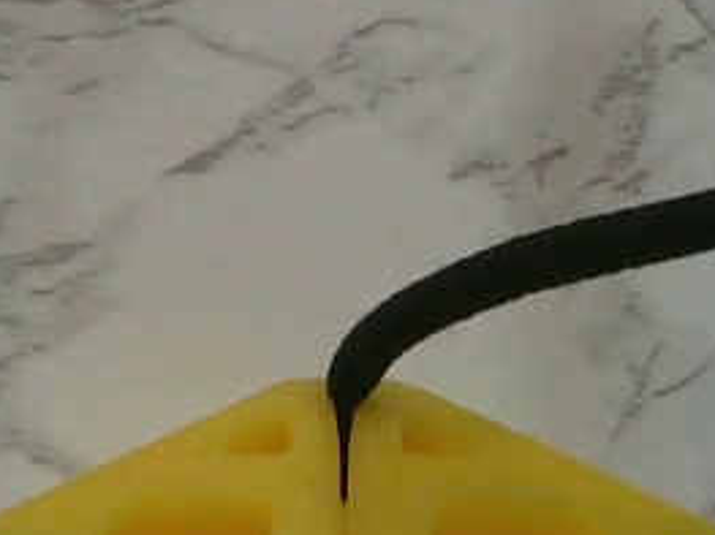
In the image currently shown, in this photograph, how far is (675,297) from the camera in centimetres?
11.5

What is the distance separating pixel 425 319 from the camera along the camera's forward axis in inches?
3.40

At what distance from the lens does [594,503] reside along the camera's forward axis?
0.074 meters

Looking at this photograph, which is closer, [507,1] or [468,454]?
[468,454]

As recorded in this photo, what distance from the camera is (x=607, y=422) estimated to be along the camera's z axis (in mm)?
115

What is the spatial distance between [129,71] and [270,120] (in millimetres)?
15

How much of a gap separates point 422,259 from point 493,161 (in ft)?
0.041

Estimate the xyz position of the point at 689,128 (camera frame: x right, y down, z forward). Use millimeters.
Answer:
(36, -15, 114)

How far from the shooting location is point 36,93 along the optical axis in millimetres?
101

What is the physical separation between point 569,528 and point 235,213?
0.047 m

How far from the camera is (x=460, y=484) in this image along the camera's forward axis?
3.02 inches

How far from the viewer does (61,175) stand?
102 millimetres

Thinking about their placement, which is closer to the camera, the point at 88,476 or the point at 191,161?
the point at 88,476

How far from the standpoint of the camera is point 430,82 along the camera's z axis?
0.108 m

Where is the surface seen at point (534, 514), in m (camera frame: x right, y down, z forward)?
(0.012, 0.016, 0.075)

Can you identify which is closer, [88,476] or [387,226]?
[88,476]

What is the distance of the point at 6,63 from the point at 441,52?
43 millimetres

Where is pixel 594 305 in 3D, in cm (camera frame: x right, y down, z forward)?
(2.5, 0.4, 11.3)

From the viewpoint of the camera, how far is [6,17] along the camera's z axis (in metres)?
0.100

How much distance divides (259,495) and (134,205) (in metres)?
0.039
